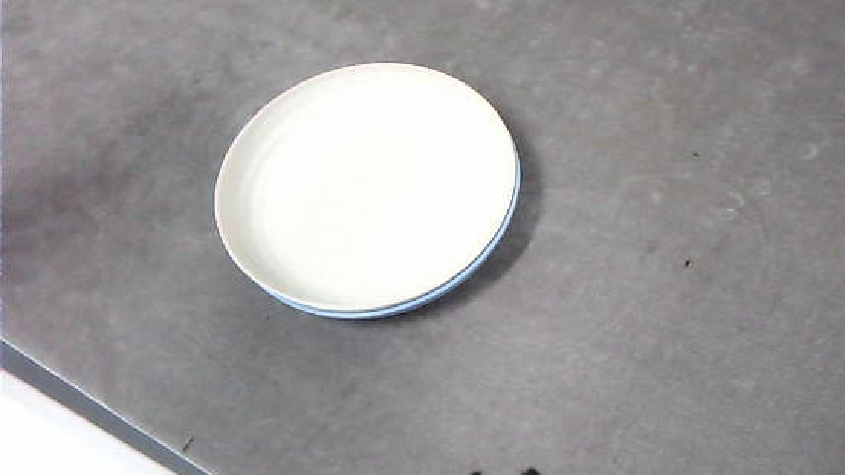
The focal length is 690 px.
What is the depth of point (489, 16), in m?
0.567
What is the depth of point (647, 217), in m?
0.455
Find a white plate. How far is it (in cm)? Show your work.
Position in the image: (364, 194)
Opposite edges: (238, 266), (497, 115)
Apparent size = √((497 - 238)² + (266 - 115)²) = 300 px
Physical size ≈ 20.0 cm
Distance = focal length · physical size / apparent size = 690 · 20.0 / 300 = 46.0 cm
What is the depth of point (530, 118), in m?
0.510
